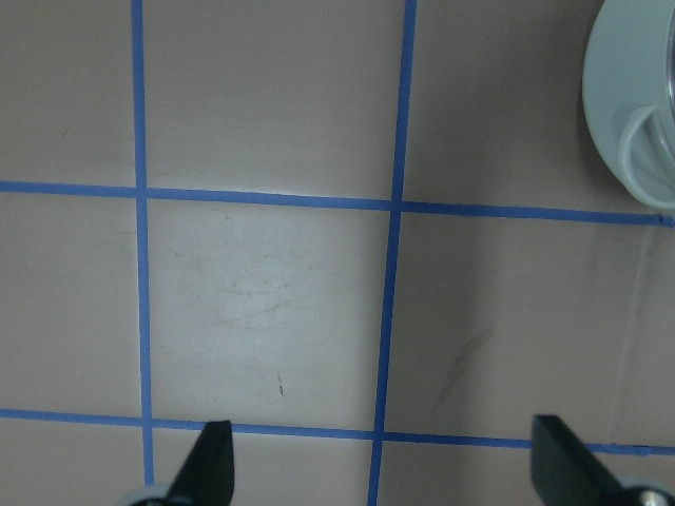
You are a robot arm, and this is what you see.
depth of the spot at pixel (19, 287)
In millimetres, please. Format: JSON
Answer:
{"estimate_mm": 476}
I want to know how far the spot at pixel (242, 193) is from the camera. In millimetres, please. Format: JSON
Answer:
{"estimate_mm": 454}
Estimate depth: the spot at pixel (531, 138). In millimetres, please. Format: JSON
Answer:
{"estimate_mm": 439}
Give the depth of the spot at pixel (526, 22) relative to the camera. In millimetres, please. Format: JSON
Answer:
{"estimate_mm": 420}
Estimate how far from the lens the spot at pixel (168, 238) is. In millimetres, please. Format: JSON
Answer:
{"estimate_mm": 464}
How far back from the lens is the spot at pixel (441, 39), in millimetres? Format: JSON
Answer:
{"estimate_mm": 424}
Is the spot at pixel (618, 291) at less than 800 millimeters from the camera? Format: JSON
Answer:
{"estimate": true}
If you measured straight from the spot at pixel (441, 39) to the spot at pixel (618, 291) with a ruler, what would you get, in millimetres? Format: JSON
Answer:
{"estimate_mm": 287}
